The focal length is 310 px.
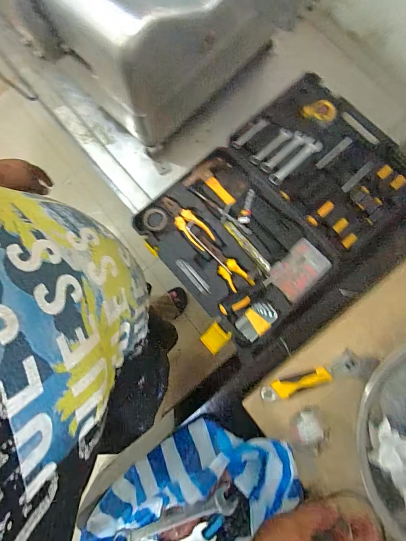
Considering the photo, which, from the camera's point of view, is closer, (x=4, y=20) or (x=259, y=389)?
(x=259, y=389)

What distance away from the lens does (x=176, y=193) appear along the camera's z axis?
25.48 inches

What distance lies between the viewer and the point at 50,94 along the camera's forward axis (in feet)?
2.45

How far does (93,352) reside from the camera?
0.870 feet

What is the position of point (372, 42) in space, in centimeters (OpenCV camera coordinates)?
(40.0, -53.9, 69.6)

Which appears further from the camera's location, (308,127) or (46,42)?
(308,127)

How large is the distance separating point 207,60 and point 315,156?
0.979ft

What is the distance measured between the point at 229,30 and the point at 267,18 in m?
0.07

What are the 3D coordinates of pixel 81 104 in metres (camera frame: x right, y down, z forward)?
(-0.294, -0.402, 0.701)

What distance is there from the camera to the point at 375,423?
1.717ft

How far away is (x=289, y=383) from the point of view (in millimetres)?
544

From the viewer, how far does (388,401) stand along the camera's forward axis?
0.53m

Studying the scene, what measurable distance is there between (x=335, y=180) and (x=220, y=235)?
270 mm

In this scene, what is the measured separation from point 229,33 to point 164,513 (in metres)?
0.83

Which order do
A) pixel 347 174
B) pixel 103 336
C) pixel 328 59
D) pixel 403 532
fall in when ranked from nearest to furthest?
pixel 103 336 → pixel 403 532 → pixel 347 174 → pixel 328 59

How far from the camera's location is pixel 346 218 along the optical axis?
64.5 centimetres

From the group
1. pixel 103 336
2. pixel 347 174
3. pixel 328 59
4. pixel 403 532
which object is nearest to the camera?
pixel 103 336

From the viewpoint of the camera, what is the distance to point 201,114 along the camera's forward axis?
67.3 centimetres

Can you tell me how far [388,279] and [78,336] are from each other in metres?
0.55

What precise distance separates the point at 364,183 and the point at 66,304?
640 mm

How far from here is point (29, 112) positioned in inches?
62.15

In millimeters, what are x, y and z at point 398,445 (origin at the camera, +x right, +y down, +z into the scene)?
(293, 259, 505)

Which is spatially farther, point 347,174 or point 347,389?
point 347,174
